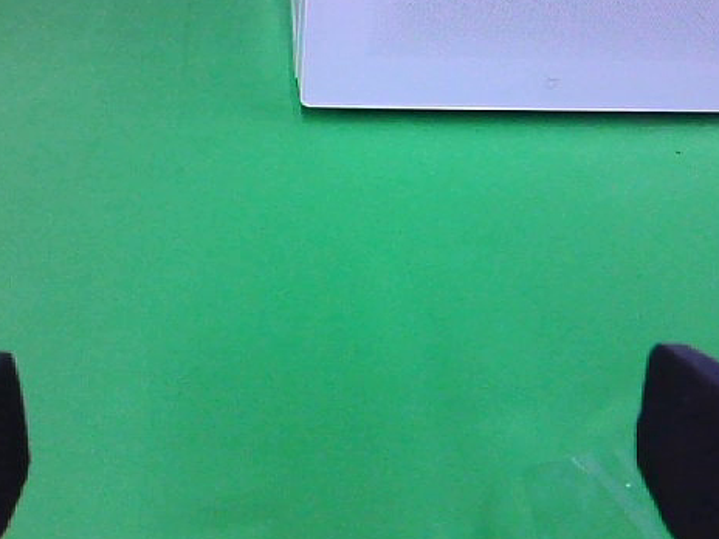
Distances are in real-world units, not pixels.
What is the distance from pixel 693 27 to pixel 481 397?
12.18 inches

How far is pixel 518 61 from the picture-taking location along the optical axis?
0.536 metres

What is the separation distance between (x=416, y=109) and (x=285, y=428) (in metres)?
0.274

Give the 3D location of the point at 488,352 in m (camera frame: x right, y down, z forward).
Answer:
(0.073, 0.046, 0.439)

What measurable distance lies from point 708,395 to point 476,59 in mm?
458

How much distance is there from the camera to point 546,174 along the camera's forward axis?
0.535 m

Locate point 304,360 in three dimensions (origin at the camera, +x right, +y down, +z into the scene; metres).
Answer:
(-0.030, 0.050, 0.425)

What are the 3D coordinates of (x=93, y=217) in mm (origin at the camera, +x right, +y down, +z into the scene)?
(-167, -33, 476)

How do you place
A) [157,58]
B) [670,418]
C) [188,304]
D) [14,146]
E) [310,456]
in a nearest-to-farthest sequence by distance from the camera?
1. [670,418]
2. [310,456]
3. [188,304]
4. [14,146]
5. [157,58]

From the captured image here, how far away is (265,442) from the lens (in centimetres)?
39.4

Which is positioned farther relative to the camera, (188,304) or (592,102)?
(592,102)

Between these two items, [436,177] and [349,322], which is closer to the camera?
[349,322]

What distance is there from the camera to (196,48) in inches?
23.36

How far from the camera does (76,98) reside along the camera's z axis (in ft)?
1.790

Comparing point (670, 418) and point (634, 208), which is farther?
point (634, 208)

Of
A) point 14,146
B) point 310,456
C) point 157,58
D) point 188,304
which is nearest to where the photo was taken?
point 310,456

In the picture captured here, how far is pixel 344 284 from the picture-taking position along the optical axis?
46.0 cm

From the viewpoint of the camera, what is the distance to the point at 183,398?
40.5 centimetres

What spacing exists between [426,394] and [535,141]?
23.0cm

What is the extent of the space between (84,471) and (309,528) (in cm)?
11.2

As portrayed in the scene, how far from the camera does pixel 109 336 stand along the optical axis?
424mm

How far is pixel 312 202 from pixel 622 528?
0.840 ft

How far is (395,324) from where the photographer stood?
445 millimetres
